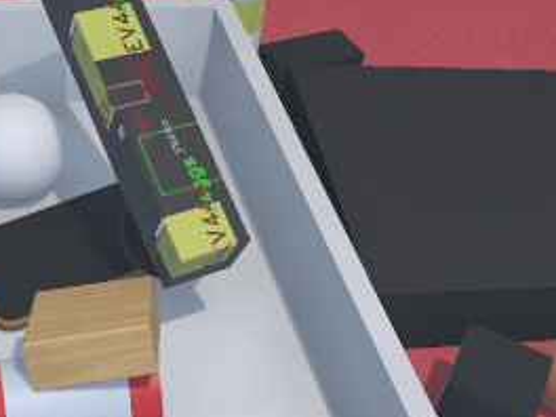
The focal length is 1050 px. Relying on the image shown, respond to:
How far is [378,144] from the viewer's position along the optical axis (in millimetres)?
652

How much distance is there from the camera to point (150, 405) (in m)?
0.488

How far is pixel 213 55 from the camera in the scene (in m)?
0.702

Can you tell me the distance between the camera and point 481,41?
2.838 ft

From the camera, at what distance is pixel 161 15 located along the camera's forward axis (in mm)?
683

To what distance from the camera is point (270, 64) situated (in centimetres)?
73.8

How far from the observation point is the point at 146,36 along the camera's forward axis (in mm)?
545

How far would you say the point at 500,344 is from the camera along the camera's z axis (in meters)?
0.545
